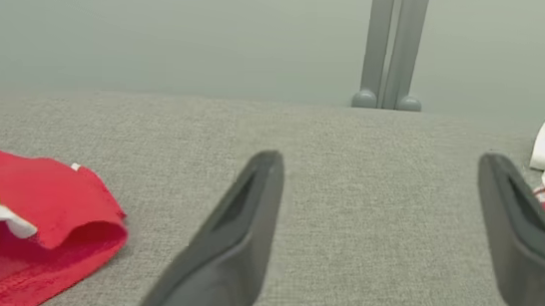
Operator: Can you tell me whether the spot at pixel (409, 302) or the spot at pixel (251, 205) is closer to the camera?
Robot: The spot at pixel (251, 205) is in front.
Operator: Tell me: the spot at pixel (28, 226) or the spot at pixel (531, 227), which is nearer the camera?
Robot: It looks like the spot at pixel (531, 227) is nearer.
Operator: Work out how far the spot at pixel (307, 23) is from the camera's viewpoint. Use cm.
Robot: That's 70.5 cm.
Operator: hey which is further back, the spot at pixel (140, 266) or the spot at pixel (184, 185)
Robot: The spot at pixel (184, 185) is more distant.
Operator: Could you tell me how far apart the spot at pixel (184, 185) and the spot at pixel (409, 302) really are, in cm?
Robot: The distance is about 15.3 cm.
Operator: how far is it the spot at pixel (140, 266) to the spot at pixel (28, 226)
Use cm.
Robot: 5.3 cm
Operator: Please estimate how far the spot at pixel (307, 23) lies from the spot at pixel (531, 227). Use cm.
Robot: Straight line: 66.1 cm.
